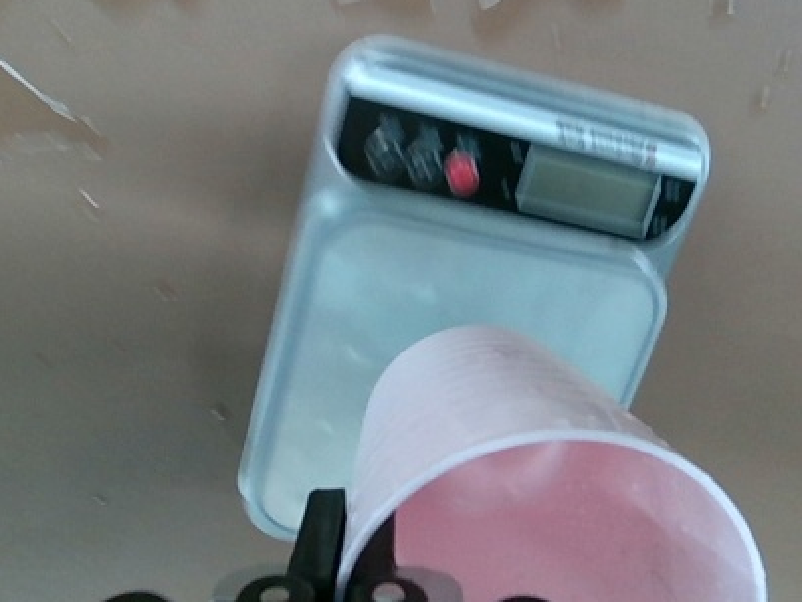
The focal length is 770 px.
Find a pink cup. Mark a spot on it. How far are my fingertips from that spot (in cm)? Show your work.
Where the fingertips would meet: at (350, 538), depth ~ 16.4 cm
Pink cup: at (525, 488), depth ~ 19.9 cm
Forward = object depth - fingertip depth = 19.9 - 16.4 = 3.5 cm
Right of the fingertips ~ 4.3 cm
Down from the fingertips ~ 0.0 cm
Distance = sqrt(forward**2 + right**2 + down**2) = sqrt(3.5**2 + 4.3**2 + 0.0**2) = 5.5 cm
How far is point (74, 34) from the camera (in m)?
0.265
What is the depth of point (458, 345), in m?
0.202
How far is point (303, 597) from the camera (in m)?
0.118
